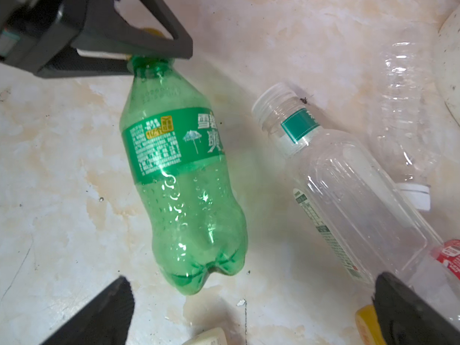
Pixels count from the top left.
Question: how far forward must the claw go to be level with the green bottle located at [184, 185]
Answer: Approx. 2 inches

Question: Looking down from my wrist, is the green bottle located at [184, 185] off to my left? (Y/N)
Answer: Y

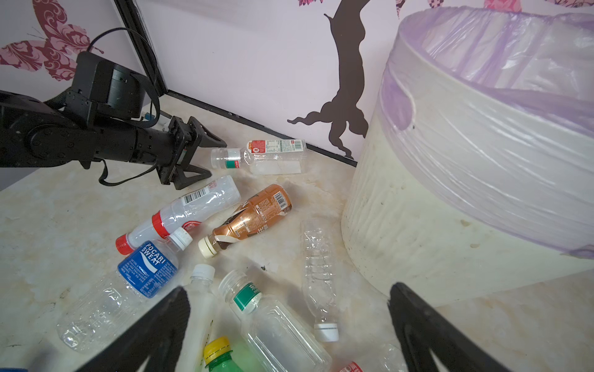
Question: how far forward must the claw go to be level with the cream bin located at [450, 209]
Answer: Approx. 3 inches

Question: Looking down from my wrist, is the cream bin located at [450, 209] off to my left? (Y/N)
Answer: N

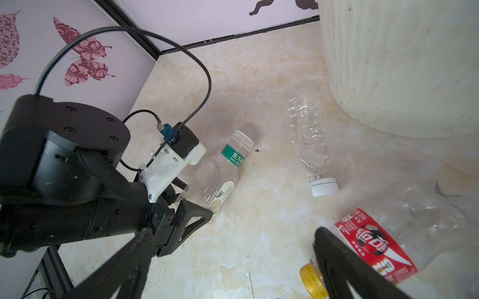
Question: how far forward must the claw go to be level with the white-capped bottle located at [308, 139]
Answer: Approx. 7 inches

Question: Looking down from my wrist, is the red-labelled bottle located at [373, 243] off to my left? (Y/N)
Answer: N

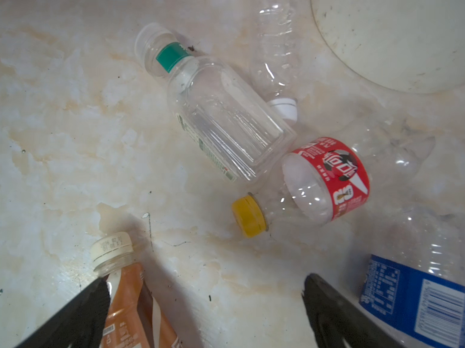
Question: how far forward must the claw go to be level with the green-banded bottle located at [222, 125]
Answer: Approx. 4 inches

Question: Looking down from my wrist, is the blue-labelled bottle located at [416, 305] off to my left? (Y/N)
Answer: N

